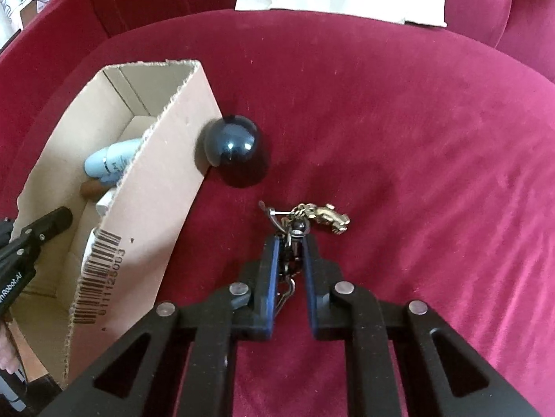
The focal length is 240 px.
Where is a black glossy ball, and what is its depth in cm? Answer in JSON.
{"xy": [235, 146], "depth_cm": 13.5}
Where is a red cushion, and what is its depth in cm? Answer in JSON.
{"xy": [470, 184], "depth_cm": 14.7}
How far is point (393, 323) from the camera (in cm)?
6.2
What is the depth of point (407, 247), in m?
0.135
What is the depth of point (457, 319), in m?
0.109
